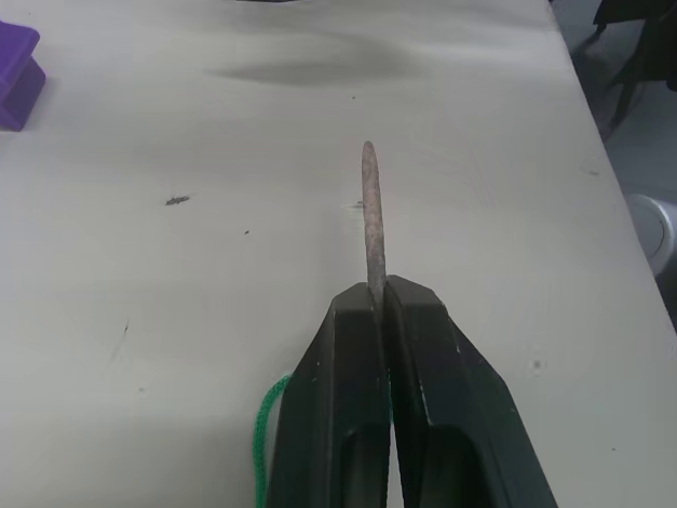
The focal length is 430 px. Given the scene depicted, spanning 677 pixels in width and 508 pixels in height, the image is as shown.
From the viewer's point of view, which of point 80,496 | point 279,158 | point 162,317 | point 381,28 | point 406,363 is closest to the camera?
point 406,363

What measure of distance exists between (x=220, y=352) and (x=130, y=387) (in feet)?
0.078

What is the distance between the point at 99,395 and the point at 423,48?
191 millimetres

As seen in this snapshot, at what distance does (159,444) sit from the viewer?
0.102m

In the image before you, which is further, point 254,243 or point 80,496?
point 254,243

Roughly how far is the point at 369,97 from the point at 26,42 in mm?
123

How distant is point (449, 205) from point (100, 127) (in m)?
0.129

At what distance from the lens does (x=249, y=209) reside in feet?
0.460

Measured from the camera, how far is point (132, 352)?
4.42 inches

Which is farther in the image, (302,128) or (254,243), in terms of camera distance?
(302,128)

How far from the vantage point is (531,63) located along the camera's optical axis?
0.203m

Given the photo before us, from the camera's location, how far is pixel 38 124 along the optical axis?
5.94 inches

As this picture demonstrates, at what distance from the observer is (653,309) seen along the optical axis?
0.452 ft

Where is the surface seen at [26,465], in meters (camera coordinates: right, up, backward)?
(-0.072, -0.049, -0.097)

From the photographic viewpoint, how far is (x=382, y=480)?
0.062 metres

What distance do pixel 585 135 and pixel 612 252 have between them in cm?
6.0

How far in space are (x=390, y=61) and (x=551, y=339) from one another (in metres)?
0.136

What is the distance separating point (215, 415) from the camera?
10.6 centimetres

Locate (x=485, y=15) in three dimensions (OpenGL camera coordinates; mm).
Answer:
(77, 126, -222)

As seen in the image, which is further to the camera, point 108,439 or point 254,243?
point 254,243

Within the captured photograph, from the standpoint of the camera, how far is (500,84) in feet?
0.629

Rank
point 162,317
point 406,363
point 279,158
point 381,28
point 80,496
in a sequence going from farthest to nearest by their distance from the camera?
point 381,28 → point 279,158 → point 162,317 → point 80,496 → point 406,363

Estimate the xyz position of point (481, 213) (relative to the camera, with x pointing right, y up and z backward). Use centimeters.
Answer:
(5.1, 1.4, -15.1)
